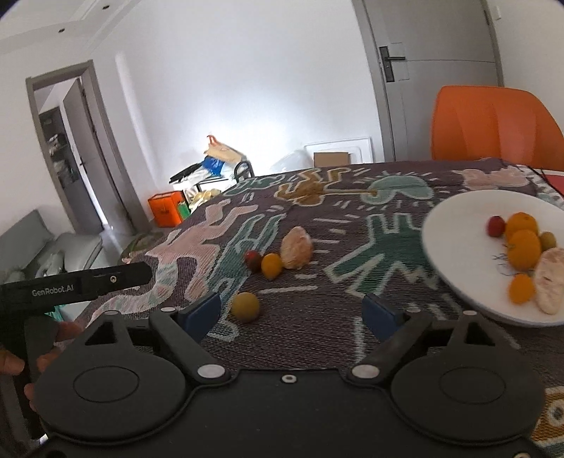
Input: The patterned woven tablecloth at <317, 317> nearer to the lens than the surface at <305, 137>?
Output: yes
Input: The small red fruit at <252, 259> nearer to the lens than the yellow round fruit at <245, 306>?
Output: no
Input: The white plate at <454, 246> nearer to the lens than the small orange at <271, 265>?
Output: yes
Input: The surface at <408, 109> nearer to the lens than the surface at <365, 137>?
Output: yes
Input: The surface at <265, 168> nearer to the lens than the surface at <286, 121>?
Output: no
